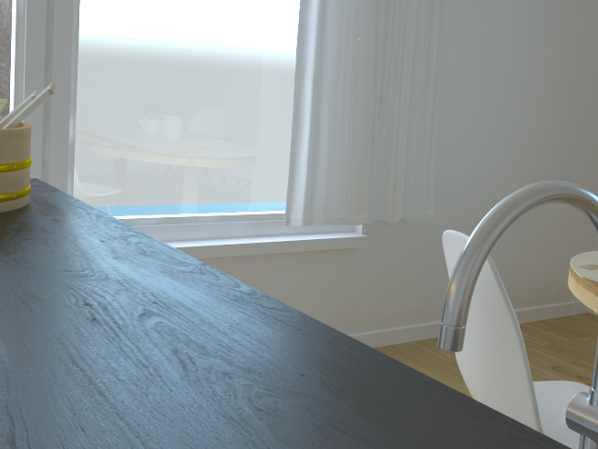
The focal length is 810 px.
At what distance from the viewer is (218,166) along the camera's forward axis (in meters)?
3.28

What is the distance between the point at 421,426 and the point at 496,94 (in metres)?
3.50

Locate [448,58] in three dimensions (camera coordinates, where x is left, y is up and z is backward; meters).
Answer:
(-0.70, 0.77, -3.71)

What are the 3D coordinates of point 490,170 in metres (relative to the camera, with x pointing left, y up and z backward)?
(-0.96, 0.27, -3.99)

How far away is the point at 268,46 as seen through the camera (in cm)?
330

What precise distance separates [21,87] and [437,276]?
2092 mm

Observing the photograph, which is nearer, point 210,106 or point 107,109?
point 107,109

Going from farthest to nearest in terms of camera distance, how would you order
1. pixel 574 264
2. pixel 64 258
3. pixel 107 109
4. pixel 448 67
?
pixel 448 67
pixel 107 109
pixel 574 264
pixel 64 258

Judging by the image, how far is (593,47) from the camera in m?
4.25

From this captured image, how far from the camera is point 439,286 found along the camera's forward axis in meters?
3.94

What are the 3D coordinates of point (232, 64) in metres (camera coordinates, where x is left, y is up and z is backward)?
(0.26, 0.64, -3.23)

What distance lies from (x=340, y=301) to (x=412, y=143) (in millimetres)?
778

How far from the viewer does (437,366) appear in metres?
3.57

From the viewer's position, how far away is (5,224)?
1.29 metres

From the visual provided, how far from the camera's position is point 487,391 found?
1796mm

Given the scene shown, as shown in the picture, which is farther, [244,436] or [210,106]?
[210,106]

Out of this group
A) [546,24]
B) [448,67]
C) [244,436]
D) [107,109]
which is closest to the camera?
[244,436]

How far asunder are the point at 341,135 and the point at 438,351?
3.82ft

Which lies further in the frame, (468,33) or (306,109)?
(468,33)

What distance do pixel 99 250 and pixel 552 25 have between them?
3.46 metres

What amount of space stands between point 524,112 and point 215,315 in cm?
346

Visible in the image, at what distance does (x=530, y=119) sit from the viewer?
408 cm

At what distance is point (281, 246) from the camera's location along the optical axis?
11.0 feet
